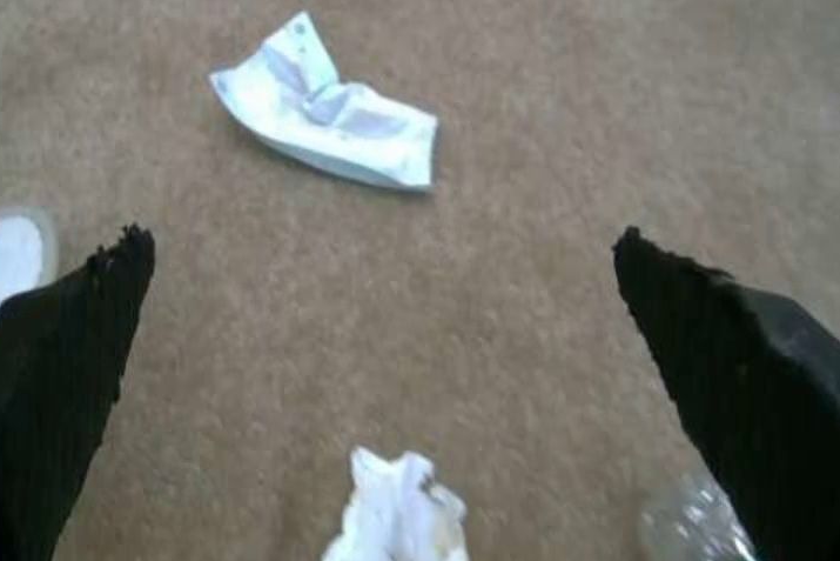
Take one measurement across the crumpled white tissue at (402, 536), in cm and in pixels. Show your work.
Physical span ≈ 6.2 cm
Endpoints: (336, 536), (465, 536)
Apparent span = 465 − 336 = 129 px
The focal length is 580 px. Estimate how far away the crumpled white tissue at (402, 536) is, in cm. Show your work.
Depth = focal length × physical span / apparent span = 580 × 6.2 / 129 = 27.9 cm
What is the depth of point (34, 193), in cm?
37.5
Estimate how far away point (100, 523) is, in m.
0.28
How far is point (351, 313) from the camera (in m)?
0.35
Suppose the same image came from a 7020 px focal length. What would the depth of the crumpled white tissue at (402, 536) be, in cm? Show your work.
Depth = focal length × physical span / apparent span = 7020 × 6.2 / 129 = 337.4 cm
